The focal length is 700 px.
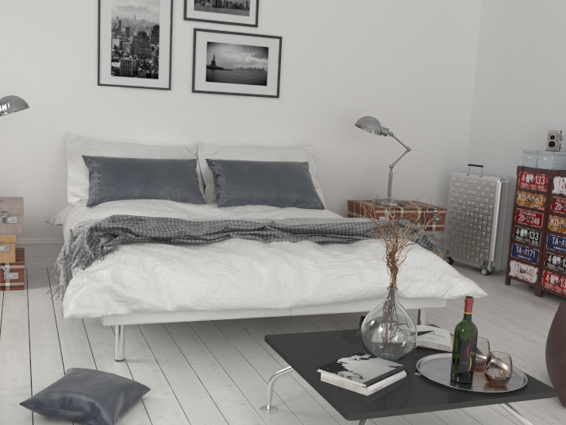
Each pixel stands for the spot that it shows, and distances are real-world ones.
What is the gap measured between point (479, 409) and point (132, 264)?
1.70 meters

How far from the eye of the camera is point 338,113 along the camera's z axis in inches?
236

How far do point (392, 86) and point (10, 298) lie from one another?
355 cm

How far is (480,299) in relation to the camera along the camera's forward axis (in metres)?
5.00

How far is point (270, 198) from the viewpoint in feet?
16.8

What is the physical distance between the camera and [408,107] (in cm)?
620

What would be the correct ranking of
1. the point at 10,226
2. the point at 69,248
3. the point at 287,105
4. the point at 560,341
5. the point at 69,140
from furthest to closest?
the point at 287,105, the point at 69,140, the point at 10,226, the point at 69,248, the point at 560,341

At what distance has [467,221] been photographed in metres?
5.97

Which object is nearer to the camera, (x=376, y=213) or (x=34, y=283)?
(x=34, y=283)

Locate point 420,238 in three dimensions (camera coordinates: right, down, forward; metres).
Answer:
(0.81, 0.16, 4.15)

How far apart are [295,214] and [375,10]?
2.25 metres

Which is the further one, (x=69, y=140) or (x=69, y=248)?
(x=69, y=140)

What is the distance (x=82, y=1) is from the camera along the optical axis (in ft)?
17.0

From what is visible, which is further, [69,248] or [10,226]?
[10,226]

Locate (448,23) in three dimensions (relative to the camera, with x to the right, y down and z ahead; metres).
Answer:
(1.45, -1.66, 6.22)

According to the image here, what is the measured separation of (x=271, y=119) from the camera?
5.79m

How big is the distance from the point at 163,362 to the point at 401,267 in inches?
52.5

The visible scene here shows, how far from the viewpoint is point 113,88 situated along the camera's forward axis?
17.5 feet

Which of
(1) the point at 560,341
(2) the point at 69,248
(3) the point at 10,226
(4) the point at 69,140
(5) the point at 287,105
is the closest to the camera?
(1) the point at 560,341

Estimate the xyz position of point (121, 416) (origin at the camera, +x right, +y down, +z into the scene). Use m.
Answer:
(-0.63, 0.80, 2.73)

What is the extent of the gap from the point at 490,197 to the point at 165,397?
3646 millimetres

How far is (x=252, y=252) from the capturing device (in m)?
3.58

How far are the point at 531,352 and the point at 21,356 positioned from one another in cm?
267
